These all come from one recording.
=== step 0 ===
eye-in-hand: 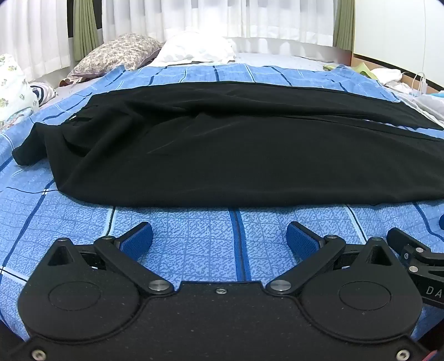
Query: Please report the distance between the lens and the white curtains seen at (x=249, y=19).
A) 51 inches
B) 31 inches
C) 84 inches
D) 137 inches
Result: A) 51 inches
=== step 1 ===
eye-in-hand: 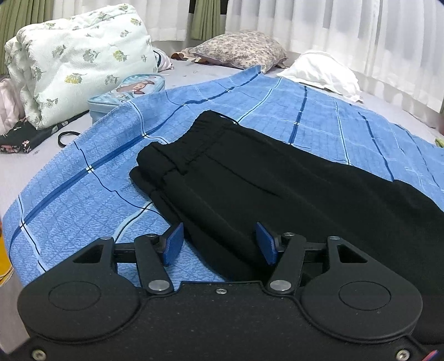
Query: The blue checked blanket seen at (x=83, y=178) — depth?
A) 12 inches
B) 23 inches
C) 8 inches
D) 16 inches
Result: C) 8 inches
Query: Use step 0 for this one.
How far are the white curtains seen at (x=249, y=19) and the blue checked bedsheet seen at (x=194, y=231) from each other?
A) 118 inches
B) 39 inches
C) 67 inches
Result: C) 67 inches
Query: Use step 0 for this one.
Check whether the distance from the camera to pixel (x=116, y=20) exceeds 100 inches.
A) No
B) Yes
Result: A) No
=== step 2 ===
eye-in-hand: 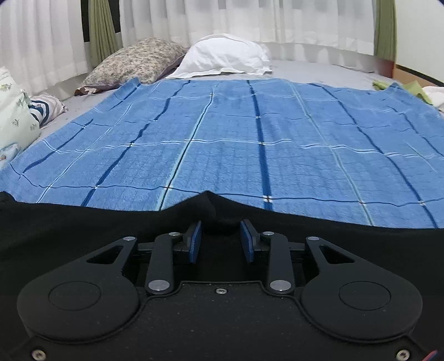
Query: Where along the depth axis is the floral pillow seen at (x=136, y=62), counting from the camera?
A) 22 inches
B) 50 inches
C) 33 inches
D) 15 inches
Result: C) 33 inches
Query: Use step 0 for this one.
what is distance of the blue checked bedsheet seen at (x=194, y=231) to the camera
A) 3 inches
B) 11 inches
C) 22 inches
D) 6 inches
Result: D) 6 inches
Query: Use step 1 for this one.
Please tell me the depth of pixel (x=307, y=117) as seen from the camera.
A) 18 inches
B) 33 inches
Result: A) 18 inches
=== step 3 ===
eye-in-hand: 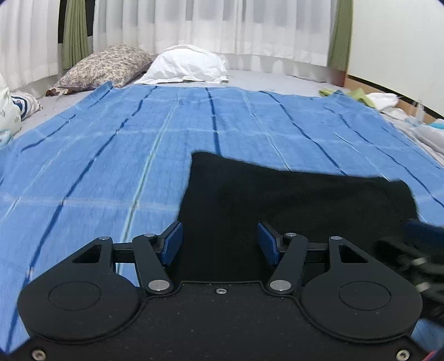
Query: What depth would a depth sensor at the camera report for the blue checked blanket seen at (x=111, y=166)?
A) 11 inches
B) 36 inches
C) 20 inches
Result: A) 11 inches
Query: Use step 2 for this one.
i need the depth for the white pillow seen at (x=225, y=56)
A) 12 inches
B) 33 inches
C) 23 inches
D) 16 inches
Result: B) 33 inches
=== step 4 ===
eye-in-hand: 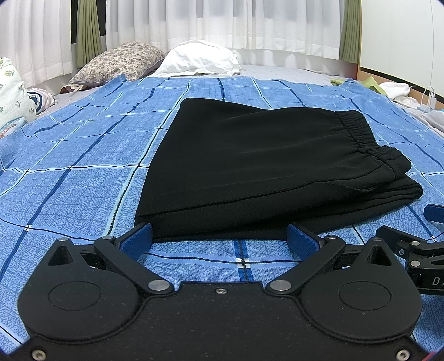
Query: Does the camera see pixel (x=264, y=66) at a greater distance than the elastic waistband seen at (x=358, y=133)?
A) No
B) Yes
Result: B) Yes
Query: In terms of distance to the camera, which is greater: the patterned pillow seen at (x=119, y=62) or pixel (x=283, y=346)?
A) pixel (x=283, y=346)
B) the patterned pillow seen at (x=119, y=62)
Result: B) the patterned pillow seen at (x=119, y=62)
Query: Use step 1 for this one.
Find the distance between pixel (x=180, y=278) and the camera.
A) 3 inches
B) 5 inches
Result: B) 5 inches
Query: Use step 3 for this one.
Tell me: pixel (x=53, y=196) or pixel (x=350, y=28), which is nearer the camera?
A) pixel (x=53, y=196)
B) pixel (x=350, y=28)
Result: A) pixel (x=53, y=196)
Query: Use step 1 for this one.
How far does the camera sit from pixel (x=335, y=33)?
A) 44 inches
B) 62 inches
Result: A) 44 inches
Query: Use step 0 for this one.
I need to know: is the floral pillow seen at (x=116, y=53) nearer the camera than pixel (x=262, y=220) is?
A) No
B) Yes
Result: A) No
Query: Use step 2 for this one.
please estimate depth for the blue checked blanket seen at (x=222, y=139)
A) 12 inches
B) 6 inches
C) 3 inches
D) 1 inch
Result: A) 12 inches
